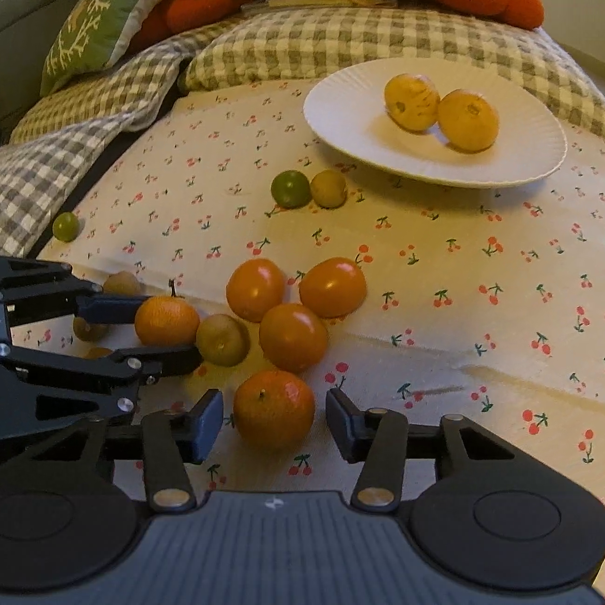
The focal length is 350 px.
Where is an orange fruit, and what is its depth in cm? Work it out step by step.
Position in the image: (274, 404)
Edge pixels: (233, 410), (314, 410)
Size in pixels = 314 − 233 = 81 px
True size ≈ 3.3 cm
Depth = focal length × true size ÷ size in pixels = 350 × 3.3 ÷ 81 = 14.3 cm
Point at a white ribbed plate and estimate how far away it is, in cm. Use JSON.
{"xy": [344, 110], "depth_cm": 24.7}
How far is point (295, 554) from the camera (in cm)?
4.4
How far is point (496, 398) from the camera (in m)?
0.145
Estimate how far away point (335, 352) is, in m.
0.181
